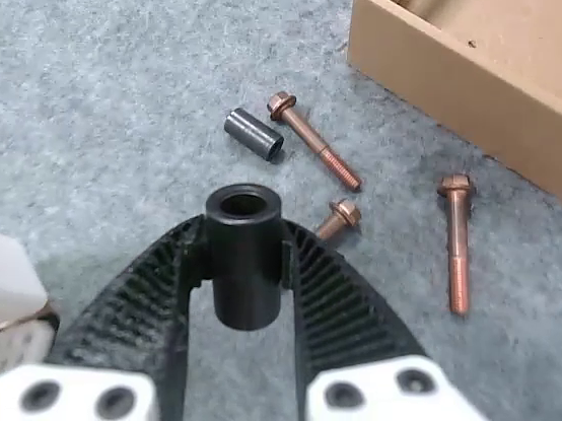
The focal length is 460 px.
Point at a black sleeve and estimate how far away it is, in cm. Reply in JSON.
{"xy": [244, 278], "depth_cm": 12.6}
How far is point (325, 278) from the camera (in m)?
0.110
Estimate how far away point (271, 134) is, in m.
0.268
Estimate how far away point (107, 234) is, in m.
0.269
